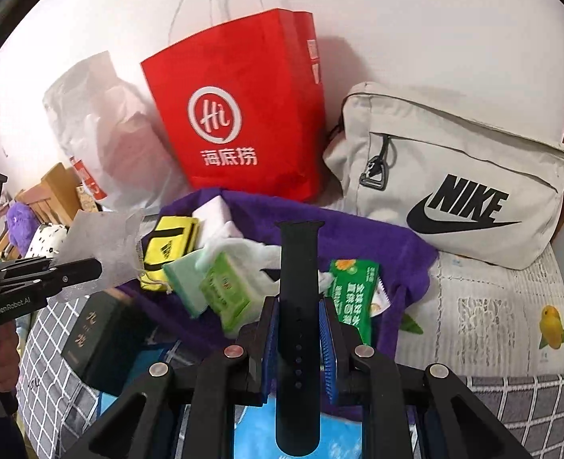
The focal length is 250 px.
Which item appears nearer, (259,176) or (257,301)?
(257,301)

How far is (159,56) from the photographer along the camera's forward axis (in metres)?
0.25

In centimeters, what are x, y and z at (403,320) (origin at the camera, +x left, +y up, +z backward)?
(-12.1, -9.0, -21.4)

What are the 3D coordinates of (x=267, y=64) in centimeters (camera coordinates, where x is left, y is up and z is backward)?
(1.9, 18.0, -22.5)

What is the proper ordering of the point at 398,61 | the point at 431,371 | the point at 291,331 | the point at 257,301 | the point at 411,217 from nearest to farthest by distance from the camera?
the point at 431,371 < the point at 291,331 < the point at 257,301 < the point at 411,217 < the point at 398,61

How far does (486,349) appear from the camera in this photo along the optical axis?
16.2cm

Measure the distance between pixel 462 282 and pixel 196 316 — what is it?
304mm

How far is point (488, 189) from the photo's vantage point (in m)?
0.19

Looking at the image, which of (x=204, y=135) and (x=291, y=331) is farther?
(x=204, y=135)

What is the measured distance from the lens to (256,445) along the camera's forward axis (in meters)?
0.12

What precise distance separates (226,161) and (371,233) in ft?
0.73

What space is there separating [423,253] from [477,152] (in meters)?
0.13

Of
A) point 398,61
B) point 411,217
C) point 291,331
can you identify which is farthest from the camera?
point 398,61

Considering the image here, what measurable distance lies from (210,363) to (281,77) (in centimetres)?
26.5

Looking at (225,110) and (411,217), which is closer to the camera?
(411,217)

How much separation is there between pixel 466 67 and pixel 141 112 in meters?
0.58

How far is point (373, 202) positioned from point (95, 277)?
0.966 feet

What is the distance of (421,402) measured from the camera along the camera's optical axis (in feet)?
0.18

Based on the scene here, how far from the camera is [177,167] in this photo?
41.8 cm

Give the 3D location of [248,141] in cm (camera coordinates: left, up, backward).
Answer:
(4.4, 11.4, -30.4)

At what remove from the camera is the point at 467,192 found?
204 mm

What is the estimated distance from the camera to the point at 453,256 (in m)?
0.25

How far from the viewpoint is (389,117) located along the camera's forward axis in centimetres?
23.5
